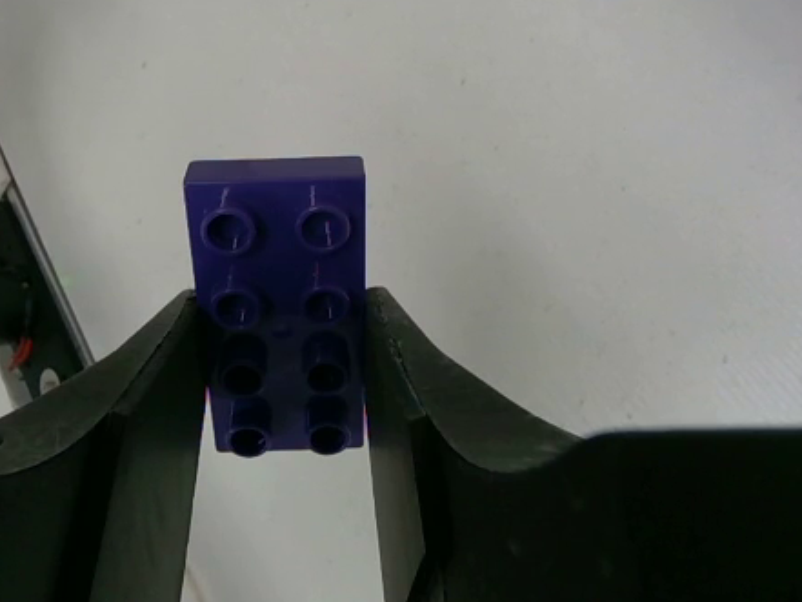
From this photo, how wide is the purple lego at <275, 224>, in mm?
30 millimeters
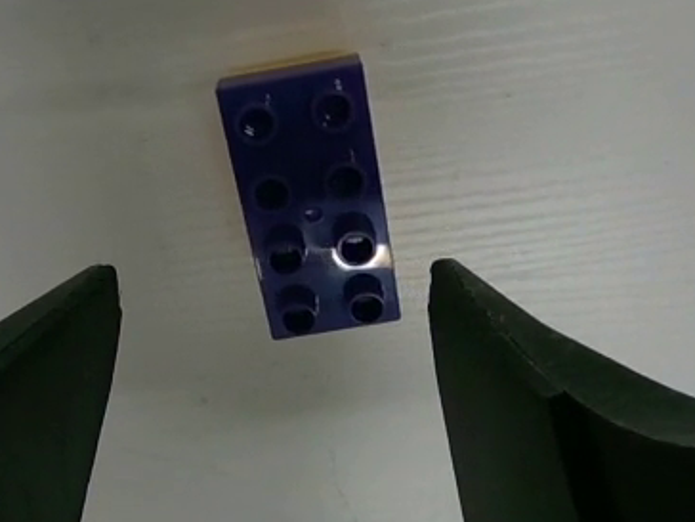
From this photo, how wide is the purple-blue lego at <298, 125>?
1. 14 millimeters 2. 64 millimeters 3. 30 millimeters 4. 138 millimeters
3
